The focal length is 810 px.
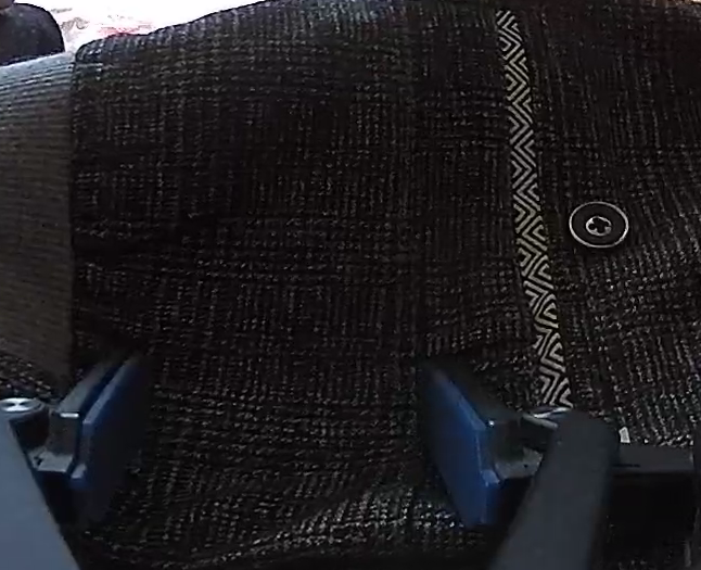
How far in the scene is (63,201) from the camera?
0.16m

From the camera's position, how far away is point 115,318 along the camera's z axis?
0.16 meters

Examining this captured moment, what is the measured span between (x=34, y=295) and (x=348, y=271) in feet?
0.21

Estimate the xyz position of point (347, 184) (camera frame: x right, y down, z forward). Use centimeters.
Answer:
(-0.1, -2.2, 17.5)

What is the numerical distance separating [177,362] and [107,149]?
0.05 metres

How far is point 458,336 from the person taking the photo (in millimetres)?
165

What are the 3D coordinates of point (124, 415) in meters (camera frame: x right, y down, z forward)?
(-0.035, 0.021, 0.123)

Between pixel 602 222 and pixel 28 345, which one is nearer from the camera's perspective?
pixel 28 345

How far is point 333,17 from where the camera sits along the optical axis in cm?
18.6

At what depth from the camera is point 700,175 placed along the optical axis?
0.19 meters

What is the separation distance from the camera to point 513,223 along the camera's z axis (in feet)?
0.59

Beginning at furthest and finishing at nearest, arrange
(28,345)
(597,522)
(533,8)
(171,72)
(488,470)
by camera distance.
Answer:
1. (533,8)
2. (171,72)
3. (28,345)
4. (488,470)
5. (597,522)

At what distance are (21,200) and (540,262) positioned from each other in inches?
4.40

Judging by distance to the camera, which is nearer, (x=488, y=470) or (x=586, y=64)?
(x=488, y=470)

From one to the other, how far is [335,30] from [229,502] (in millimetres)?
108

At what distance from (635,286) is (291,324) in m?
0.07

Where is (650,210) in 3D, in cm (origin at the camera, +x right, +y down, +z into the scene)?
(7.1, -1.6, 18.2)

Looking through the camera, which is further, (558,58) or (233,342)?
(558,58)

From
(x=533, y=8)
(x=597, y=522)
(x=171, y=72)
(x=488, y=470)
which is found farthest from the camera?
(x=533, y=8)

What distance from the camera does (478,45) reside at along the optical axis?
19.3 cm

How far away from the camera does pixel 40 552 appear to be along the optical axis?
7.1 cm

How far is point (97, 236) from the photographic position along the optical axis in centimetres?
15.9
